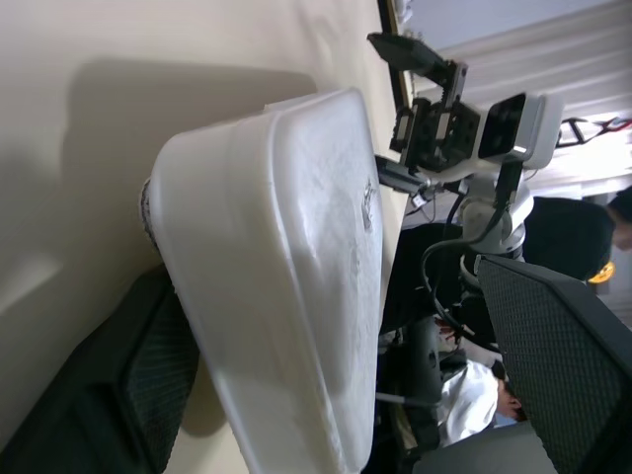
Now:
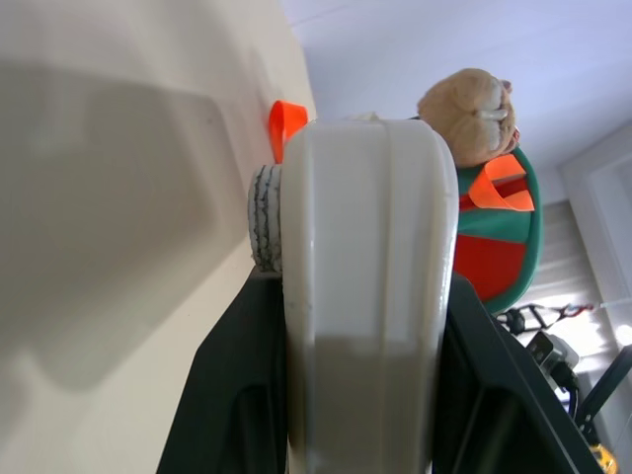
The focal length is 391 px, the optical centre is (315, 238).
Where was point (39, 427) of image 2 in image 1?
out of view
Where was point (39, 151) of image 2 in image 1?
out of view
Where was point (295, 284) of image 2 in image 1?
moved
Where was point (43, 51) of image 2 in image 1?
out of view
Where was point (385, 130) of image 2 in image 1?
moved
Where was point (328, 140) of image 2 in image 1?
moved
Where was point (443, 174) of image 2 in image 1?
moved
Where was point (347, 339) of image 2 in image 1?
moved
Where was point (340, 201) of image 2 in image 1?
moved
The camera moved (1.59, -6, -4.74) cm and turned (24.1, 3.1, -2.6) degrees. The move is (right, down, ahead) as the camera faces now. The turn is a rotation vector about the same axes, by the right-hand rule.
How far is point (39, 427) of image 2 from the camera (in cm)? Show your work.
Match in image 1: out of view, so can't triangulate
Depth ≈ 10.8 cm
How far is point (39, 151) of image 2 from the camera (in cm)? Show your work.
Match in image 1: out of view, so can't triangulate
Depth ≈ 12.4 cm
